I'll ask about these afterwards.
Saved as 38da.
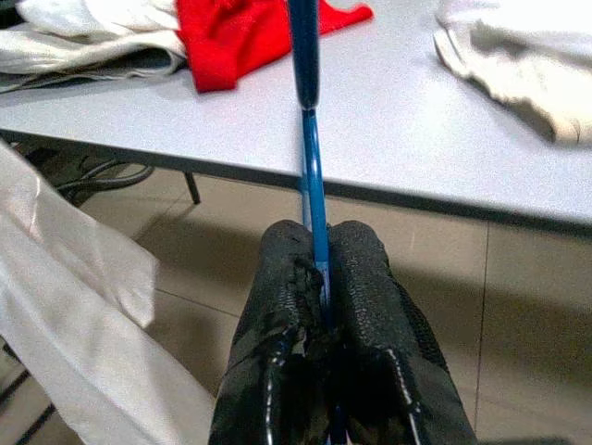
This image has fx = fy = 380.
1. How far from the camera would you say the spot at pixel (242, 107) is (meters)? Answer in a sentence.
Along the camera's viewing axis, the spot at pixel (242, 107) is 0.331 metres out.
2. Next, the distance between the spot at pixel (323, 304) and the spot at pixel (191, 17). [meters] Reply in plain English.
Straight-line distance, the spot at pixel (323, 304) to the spot at pixel (191, 17): 0.434 metres.
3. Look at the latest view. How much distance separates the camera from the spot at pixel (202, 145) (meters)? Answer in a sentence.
Seen from the camera, the spot at pixel (202, 145) lies at a depth of 0.292 metres.
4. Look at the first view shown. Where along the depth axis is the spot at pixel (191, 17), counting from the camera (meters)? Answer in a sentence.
The z-distance from the camera to the spot at pixel (191, 17) is 0.412 metres.
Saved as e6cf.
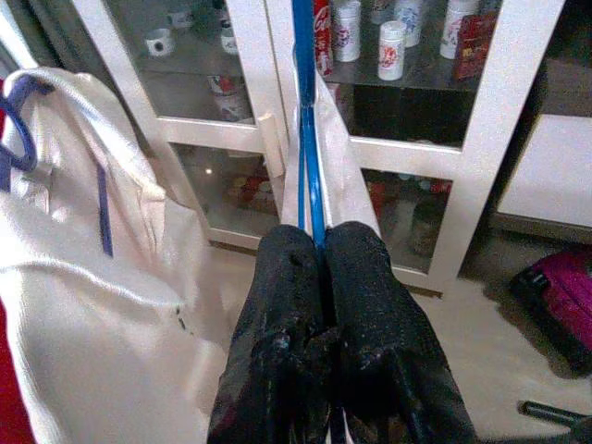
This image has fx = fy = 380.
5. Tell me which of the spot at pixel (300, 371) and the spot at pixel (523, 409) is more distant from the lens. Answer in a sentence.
Ranking the spot at pixel (300, 371) and the spot at pixel (523, 409) by depth, the farther comes out as the spot at pixel (523, 409).
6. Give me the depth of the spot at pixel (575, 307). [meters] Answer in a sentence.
Measured from the camera, the spot at pixel (575, 307) is 0.826 metres away.
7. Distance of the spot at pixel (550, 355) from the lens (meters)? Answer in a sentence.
Relative to the camera, the spot at pixel (550, 355) sits at a depth of 0.877 metres.
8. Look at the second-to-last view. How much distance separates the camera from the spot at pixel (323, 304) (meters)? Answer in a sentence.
The spot at pixel (323, 304) appears at a camera distance of 0.070 metres.
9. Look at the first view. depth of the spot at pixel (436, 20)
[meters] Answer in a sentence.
Seen from the camera, the spot at pixel (436, 20) lies at a depth of 0.492 metres.
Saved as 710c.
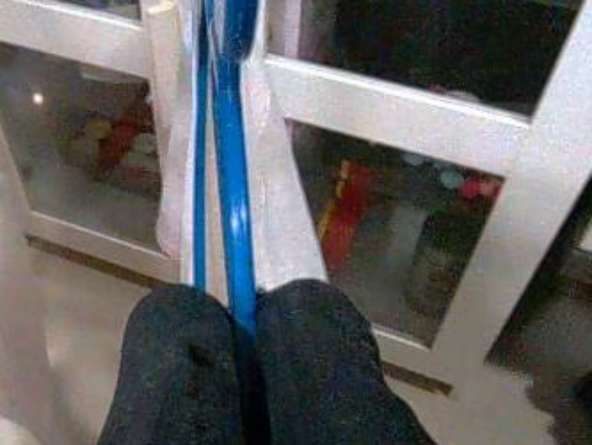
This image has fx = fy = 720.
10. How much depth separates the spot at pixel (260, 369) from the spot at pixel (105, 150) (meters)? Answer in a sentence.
The additional distance from the camera to the spot at pixel (105, 150), beyond the spot at pixel (260, 369), is 0.932 metres.
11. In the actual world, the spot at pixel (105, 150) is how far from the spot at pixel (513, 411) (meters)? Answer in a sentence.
The actual distance between the spot at pixel (105, 150) and the spot at pixel (513, 411) is close to 0.683 metres.
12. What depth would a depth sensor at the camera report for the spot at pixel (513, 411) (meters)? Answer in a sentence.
Looking through the camera, the spot at pixel (513, 411) is about 1.036 metres away.
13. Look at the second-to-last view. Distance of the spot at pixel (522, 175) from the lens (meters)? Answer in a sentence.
The spot at pixel (522, 175) appears at a camera distance of 0.597 metres.
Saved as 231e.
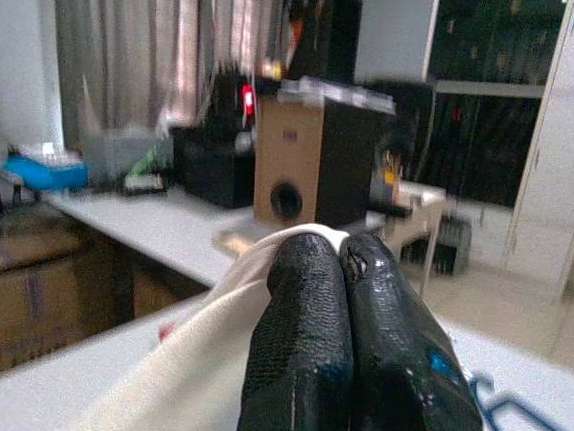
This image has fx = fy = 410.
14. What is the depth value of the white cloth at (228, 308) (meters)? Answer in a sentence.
From the lens, the white cloth at (228, 308) is about 0.098 metres away.
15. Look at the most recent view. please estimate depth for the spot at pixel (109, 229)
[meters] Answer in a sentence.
The scene depth at the spot at pixel (109, 229) is 0.915 metres.
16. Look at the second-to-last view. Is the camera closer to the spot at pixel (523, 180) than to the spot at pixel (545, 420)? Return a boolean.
true
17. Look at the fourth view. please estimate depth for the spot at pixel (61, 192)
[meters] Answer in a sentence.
The depth of the spot at pixel (61, 192) is 1.126 metres.
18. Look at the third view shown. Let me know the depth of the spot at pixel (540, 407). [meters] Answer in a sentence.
The spot at pixel (540, 407) is at a depth of 1.047 metres.
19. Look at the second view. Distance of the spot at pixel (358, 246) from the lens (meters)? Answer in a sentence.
The distance between the lens and the spot at pixel (358, 246) is 0.082 metres.
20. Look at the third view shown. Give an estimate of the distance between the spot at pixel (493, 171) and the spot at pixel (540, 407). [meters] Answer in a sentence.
Going straight from the spot at pixel (493, 171) to the spot at pixel (540, 407) covers 0.500 metres.
